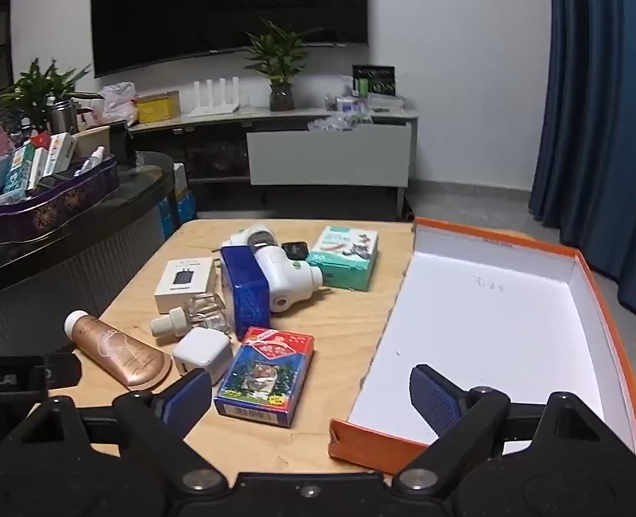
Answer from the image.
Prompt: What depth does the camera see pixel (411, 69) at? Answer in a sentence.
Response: Relative to the camera, pixel (411, 69) sits at a depth of 157.3 centimeters.

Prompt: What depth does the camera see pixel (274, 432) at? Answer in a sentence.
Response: Relative to the camera, pixel (274, 432) sits at a depth of 25.3 centimeters.

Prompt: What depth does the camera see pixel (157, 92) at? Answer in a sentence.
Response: Relative to the camera, pixel (157, 92) sits at a depth of 169.0 centimeters.

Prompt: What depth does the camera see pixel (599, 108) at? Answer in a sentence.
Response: Relative to the camera, pixel (599, 108) sits at a depth of 107.9 centimeters.

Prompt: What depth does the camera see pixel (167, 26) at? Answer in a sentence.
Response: Relative to the camera, pixel (167, 26) sits at a depth of 147.8 centimeters.

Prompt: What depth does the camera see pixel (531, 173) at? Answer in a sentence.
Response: Relative to the camera, pixel (531, 173) sits at a depth of 174.1 centimeters.

